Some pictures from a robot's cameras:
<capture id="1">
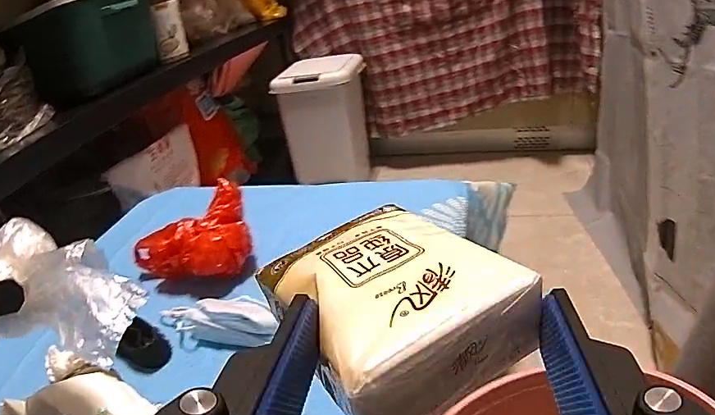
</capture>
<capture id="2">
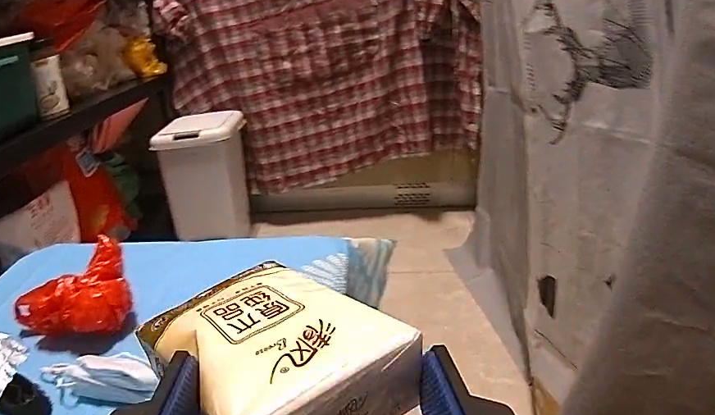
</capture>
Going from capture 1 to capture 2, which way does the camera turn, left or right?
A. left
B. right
B
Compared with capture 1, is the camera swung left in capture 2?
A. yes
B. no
B
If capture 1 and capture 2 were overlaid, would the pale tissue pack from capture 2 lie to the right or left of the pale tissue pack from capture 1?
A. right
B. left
B
